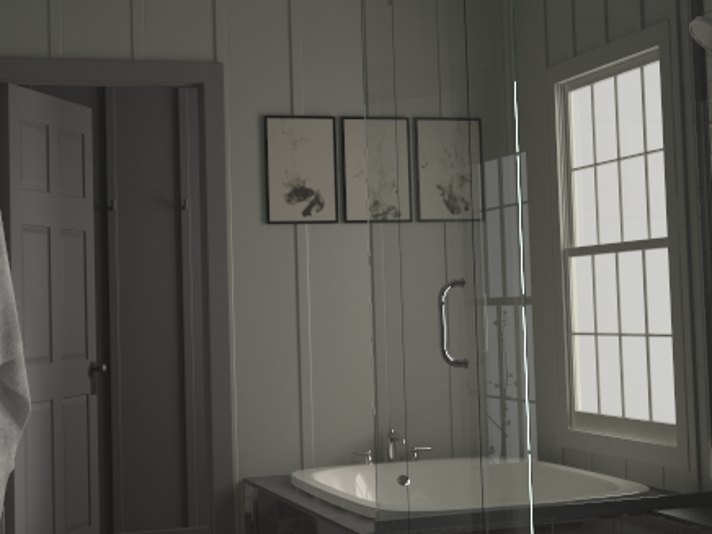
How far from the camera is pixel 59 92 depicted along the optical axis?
23.6 feet

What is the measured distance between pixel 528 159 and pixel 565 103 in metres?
0.17

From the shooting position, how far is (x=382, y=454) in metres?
4.40

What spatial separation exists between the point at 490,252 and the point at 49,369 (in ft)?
10.3

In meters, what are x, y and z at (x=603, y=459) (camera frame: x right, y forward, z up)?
(0.58, 3.38, -0.45)

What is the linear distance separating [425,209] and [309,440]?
237 cm

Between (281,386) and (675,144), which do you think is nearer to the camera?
(675,144)

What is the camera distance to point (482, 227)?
3571mm

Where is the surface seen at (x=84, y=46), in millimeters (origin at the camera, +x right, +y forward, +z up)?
(-1106, 5933, 901)

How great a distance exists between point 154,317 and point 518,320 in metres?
4.16

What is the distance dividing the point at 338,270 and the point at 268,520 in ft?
3.75

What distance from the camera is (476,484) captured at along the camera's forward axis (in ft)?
12.0

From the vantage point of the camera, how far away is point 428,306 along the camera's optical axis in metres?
3.97

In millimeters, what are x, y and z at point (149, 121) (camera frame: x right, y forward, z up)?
(-1035, 7313, 734)

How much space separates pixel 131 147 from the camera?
23.9 ft

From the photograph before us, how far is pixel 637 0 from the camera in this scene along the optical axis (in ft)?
11.3

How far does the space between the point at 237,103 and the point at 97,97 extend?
1394mm

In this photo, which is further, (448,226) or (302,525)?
(302,525)

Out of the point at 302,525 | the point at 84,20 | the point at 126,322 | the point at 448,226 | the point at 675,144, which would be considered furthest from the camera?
the point at 126,322

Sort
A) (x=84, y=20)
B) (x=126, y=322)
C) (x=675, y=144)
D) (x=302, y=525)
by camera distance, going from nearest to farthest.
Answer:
(x=675, y=144) → (x=302, y=525) → (x=84, y=20) → (x=126, y=322)

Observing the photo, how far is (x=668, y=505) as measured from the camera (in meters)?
3.42

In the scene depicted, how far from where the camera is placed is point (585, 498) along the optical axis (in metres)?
3.36

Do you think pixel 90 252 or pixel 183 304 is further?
pixel 183 304
